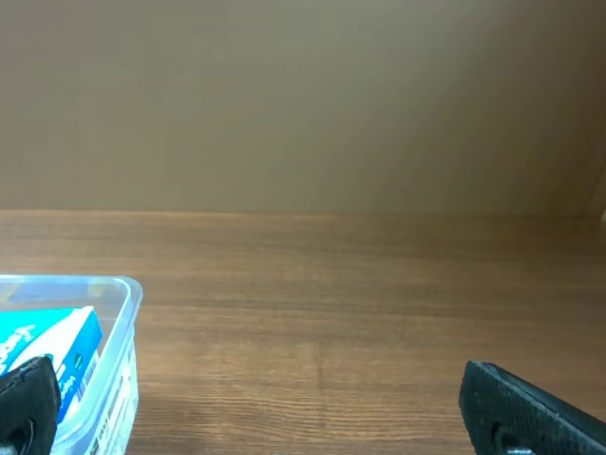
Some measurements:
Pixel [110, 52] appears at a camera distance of 51 centimeters.
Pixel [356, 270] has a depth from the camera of 51 centimeters.
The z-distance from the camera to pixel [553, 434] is 7 centimeters.
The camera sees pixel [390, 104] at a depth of 59 centimeters.
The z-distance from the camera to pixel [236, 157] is 60 centimeters.
